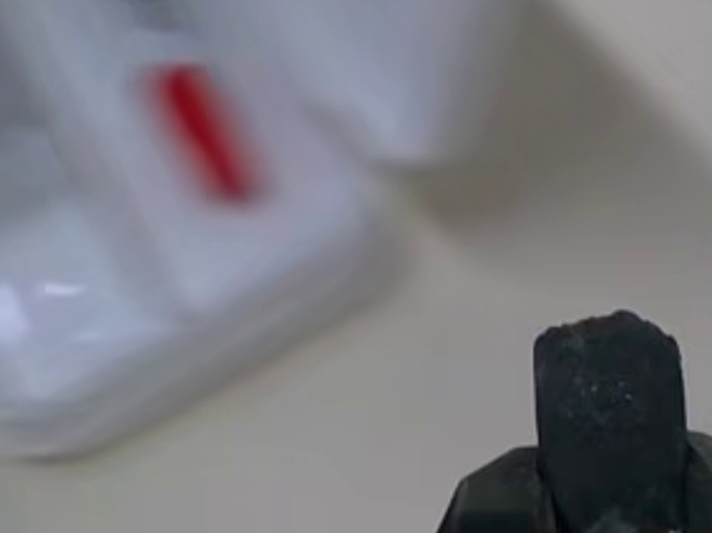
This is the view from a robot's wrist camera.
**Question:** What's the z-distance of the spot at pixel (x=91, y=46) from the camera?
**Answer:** 9.4 inches.

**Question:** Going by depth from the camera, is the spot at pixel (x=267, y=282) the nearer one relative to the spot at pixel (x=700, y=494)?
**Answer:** No.

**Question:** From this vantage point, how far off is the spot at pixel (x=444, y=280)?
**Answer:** 7.9 inches.

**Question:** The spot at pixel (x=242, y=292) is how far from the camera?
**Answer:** 8.0 inches.

